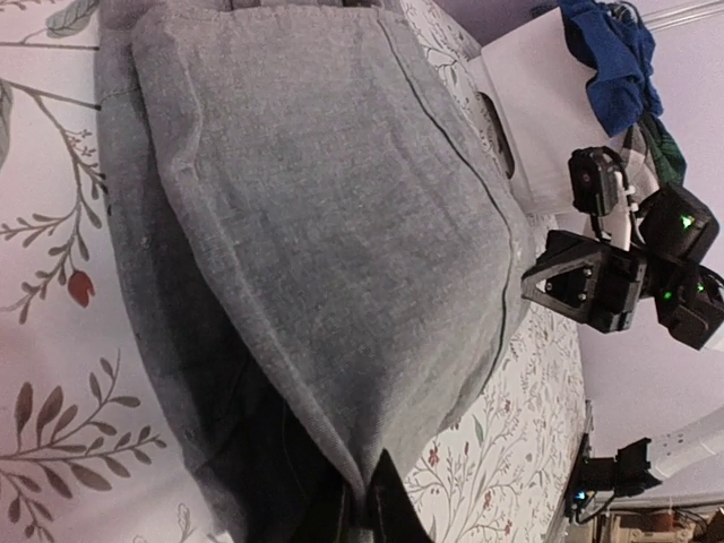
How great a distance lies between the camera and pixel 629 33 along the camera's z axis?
0.283 metres

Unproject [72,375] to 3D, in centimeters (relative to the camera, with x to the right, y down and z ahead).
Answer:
(-8.2, 3.1, 8.6)

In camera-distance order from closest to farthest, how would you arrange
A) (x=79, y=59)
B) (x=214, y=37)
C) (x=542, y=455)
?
1. (x=79, y=59)
2. (x=214, y=37)
3. (x=542, y=455)

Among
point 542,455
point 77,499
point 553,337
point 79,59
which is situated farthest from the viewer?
point 553,337

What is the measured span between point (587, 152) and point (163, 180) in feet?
0.951

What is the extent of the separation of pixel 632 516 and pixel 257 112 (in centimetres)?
168.8

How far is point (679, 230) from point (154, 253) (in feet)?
1.250

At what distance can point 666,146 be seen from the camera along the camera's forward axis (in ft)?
1.186

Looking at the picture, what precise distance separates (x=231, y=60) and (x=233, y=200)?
6.1 cm

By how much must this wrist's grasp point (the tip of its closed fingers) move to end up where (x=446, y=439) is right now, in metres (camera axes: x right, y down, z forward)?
(0.056, 0.059, 0.133)

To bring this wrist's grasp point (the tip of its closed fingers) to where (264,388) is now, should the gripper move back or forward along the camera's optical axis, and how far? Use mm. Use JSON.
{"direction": "forward", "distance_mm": 37}

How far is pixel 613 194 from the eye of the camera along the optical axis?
0.257 metres

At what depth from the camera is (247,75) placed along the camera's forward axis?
13.6 centimetres

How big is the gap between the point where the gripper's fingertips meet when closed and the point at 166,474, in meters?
0.064

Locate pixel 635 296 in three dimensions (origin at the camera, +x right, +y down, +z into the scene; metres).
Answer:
(0.222, 0.024, 0.255)

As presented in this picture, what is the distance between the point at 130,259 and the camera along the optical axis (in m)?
0.106

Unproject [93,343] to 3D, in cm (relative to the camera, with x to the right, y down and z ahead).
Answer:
(-7.8, 2.3, 9.3)

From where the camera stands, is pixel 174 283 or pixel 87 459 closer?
pixel 87 459

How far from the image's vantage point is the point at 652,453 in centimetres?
44.0

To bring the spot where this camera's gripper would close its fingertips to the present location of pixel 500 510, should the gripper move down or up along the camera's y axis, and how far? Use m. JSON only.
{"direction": "down", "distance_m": 0.162}

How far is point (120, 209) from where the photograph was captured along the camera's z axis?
0.344 feet

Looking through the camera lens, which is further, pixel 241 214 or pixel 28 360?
pixel 241 214

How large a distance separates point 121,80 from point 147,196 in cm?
4.5

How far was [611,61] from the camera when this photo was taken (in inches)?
11.00

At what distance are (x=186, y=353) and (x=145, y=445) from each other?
33 millimetres

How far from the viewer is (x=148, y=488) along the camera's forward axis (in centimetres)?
9.4

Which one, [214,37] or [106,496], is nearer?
[106,496]
